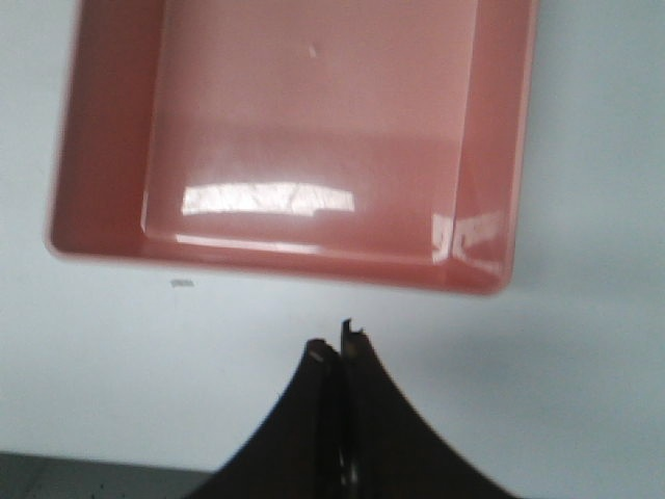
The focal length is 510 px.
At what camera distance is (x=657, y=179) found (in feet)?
1.184

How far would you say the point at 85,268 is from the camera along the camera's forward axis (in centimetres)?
36.6

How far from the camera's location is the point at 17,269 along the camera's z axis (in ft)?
1.204

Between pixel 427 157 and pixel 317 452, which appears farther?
pixel 427 157

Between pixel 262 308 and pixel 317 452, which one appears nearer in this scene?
pixel 317 452

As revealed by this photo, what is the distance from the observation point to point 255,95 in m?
0.363

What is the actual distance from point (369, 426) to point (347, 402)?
0.051 feet

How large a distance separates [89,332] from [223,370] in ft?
0.323

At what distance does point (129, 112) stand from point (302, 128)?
0.114 metres

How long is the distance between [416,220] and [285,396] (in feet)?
0.919

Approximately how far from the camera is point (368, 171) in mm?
360

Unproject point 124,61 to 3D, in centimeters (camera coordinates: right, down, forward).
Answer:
(-12.5, -10.7, 31.6)

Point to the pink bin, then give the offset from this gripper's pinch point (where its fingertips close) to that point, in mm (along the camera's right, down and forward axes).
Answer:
[488, 156], offset (89, -78, 179)

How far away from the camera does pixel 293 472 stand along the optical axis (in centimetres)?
6.7

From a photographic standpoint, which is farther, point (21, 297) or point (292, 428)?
point (21, 297)

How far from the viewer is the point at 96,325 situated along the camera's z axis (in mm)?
364

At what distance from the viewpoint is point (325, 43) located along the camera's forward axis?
0.364 meters

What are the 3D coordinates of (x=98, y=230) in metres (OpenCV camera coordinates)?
(-0.134, -0.004, 0.298)
